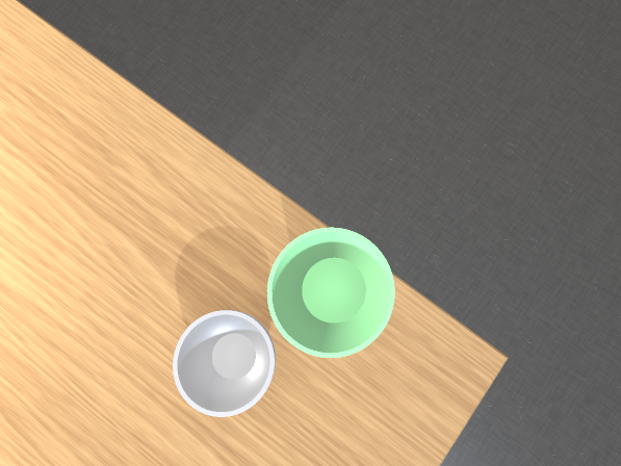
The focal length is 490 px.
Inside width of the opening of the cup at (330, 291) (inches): 3.6 inches
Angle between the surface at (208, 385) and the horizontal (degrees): 52 deg
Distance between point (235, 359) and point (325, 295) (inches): 4.3 inches
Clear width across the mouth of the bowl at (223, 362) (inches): 3.3 inches
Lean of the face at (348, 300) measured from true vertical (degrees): 90 deg
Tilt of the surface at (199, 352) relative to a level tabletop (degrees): 51 deg
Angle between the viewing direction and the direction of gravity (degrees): 7 deg
